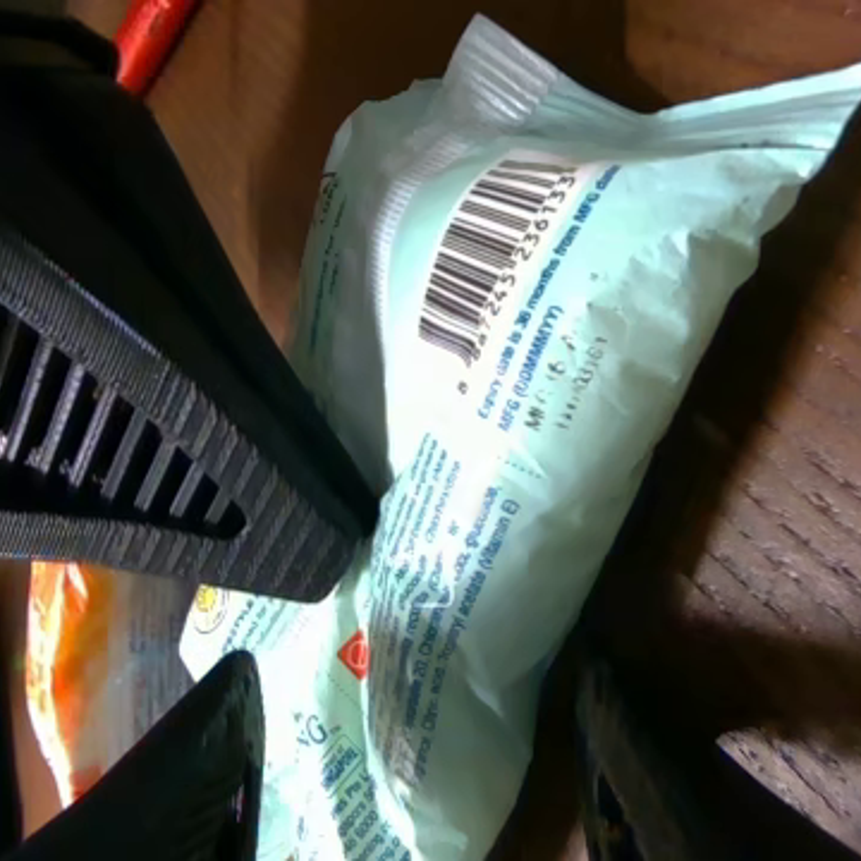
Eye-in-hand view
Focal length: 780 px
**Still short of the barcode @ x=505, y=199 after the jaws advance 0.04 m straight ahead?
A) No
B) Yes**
A) No

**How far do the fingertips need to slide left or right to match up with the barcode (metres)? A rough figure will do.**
0.01 m to the right.

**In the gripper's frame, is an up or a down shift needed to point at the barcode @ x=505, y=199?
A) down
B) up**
B) up

